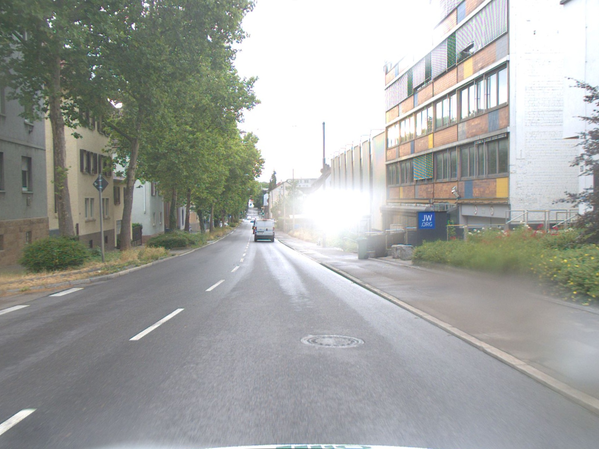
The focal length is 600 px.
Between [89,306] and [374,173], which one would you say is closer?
[89,306]

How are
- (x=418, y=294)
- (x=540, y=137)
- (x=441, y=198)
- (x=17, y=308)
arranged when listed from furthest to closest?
1. (x=441, y=198)
2. (x=540, y=137)
3. (x=418, y=294)
4. (x=17, y=308)

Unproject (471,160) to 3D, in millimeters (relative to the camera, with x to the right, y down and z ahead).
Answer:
(10392, -3708, 36706)

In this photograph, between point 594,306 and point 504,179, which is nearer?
point 594,306

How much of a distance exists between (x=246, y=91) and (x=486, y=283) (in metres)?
28.7

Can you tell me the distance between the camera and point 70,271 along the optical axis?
53.1 feet

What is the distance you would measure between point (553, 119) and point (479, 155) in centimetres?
741

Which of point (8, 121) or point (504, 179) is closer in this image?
point (8, 121)

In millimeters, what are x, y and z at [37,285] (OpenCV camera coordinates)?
(-6225, 1377, 14275)

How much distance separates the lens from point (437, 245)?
20.5m

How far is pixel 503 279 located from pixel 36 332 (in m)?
10.1

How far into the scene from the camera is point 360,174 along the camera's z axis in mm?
70831

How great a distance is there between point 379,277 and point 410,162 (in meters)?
32.9

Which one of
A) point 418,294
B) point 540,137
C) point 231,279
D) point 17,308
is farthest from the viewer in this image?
point 540,137

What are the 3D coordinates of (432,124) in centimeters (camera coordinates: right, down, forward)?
(914, -654, 4156)

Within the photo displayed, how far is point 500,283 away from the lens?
1376 centimetres

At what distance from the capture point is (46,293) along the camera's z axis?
45.3ft

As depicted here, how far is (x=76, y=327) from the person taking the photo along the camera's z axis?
358 inches

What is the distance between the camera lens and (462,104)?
3659 cm

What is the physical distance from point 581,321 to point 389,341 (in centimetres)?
296

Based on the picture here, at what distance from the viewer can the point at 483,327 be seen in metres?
8.51

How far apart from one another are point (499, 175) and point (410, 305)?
21687 mm

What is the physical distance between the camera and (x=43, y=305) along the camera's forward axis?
11756 millimetres
